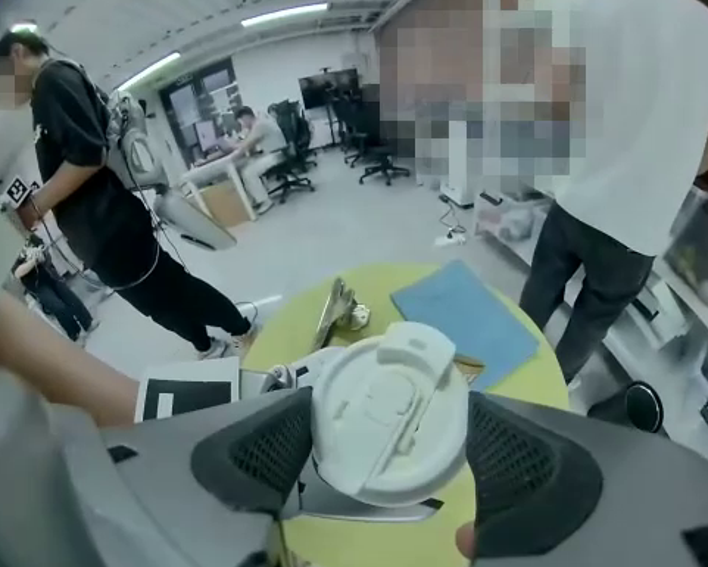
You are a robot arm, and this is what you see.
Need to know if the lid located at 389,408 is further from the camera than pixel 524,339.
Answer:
no
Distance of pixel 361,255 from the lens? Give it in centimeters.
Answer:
168.9cm
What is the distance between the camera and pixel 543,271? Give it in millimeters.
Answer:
551mm
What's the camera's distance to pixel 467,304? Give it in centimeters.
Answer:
33.4cm
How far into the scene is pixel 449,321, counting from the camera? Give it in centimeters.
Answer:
32.4cm
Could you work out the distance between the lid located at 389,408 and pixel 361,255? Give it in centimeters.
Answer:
162.5cm
